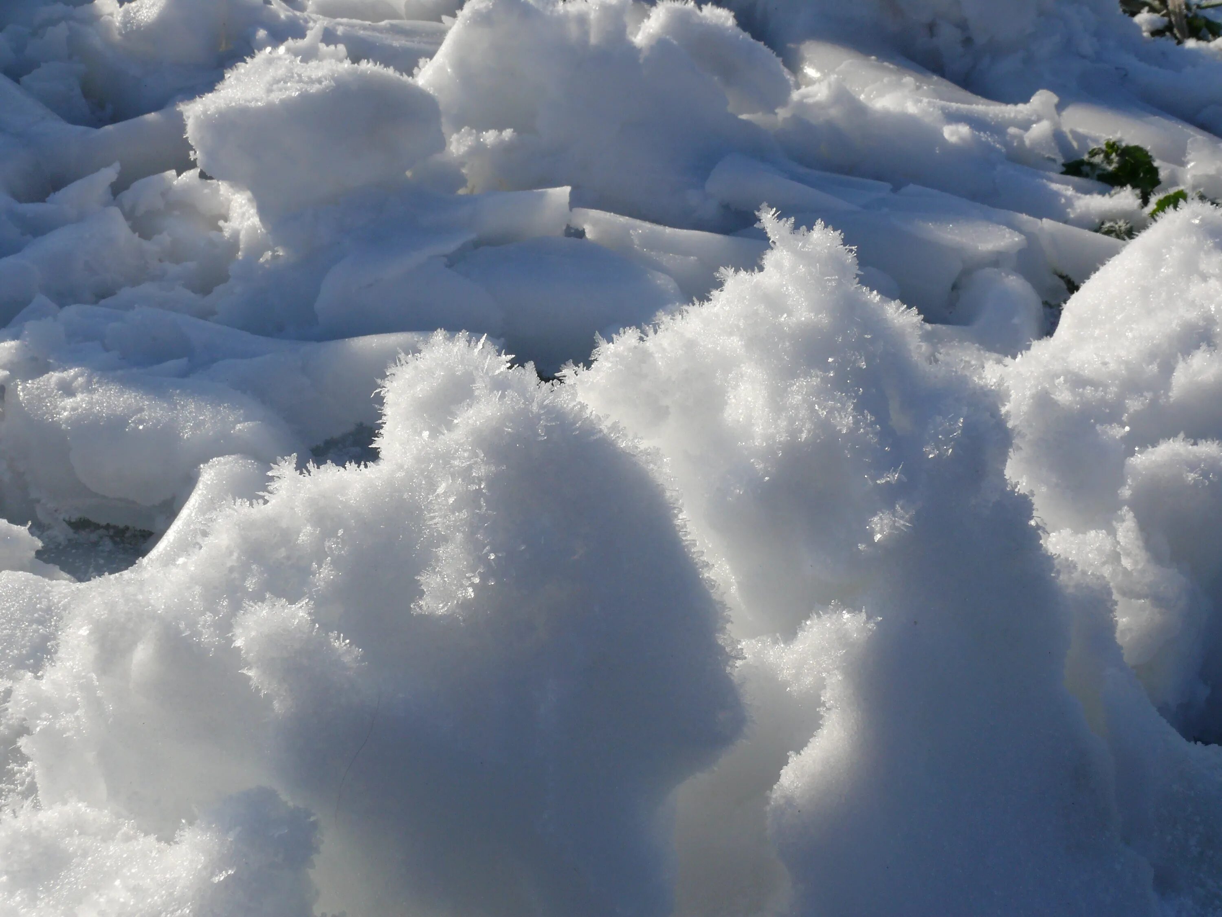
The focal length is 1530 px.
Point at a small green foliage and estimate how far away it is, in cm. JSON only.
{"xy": [1118, 168], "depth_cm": 79.5}
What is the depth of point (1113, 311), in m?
0.63
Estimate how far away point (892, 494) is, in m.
0.48
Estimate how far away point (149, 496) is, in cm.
60.5
